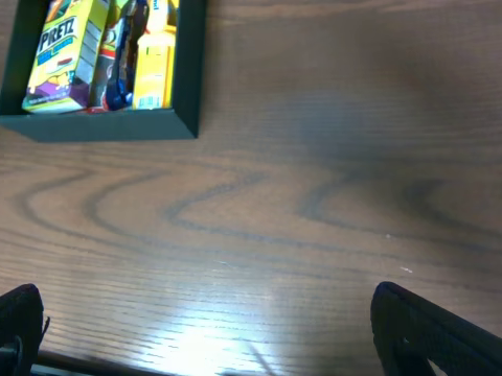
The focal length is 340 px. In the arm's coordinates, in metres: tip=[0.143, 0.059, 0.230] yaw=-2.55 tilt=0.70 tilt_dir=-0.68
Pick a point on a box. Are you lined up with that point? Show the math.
Box: pixel (166, 123)
Going straight down, the gripper lands at: (264, 280)
Error right in the image ≈ -0.087 m
Error up in the image ≈ 0.151 m
Image right, in the arm's axes = (cos(yaw), sin(yaw)) = (cos(-2.55), sin(-2.55)) = (-0.830, -0.558)
Image up, in the arm's axes = (-sin(yaw), cos(yaw)) = (0.558, -0.830)
Move = error right × image right + error up × image up = -0.087 × (-0.830, -0.558) + 0.151 × (0.558, -0.830) = (0.156, -0.077) m
Target = tip + move = (0.143, 0.059) + (0.156, -0.077) = (0.299, -0.018) m
Length of the move = √(0.156² + (-0.077)²) = 0.174 m
Lined up (within 0.02 m)? 0.174 ≥ 0.02, so no
